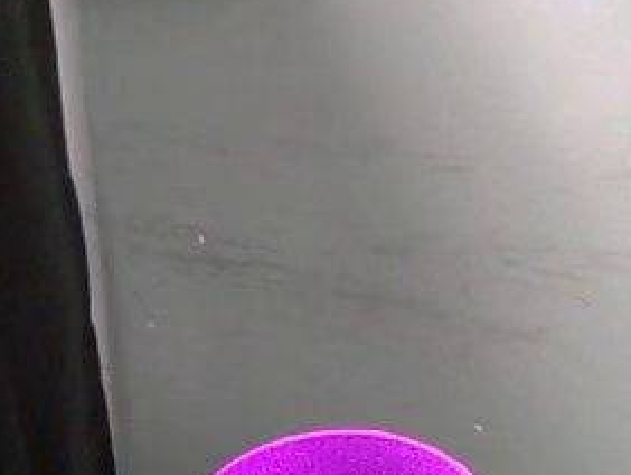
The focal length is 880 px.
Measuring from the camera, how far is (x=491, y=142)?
72.1cm

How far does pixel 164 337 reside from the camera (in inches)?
38.60

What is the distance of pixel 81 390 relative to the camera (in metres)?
1.012

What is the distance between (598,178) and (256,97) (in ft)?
1.055

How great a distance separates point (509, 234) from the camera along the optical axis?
733 mm

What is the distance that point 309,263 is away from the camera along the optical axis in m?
0.849

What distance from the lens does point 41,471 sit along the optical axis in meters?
1.018

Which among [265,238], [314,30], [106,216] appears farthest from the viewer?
[106,216]

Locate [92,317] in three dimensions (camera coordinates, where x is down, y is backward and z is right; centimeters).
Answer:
(9.4, -103.5, -26.4)

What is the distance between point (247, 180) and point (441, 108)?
0.220m

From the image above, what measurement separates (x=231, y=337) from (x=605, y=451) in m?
0.384

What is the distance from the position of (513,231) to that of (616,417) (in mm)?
171

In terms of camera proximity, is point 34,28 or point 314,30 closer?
point 314,30

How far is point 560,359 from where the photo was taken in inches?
29.06

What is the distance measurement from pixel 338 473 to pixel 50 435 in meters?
0.931

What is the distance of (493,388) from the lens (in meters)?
0.778

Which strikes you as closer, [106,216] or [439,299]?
[439,299]

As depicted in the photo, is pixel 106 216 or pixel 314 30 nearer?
pixel 314 30

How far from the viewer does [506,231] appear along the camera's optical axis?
73.4 centimetres

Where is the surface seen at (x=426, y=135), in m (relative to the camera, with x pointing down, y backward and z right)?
(-0.086, -0.749, 0.093)

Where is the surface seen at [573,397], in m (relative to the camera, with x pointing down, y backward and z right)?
(0.132, -0.741, 0.213)

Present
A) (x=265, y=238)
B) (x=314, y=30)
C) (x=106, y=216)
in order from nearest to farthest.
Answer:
(x=314, y=30) < (x=265, y=238) < (x=106, y=216)

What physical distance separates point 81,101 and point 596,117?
549 mm
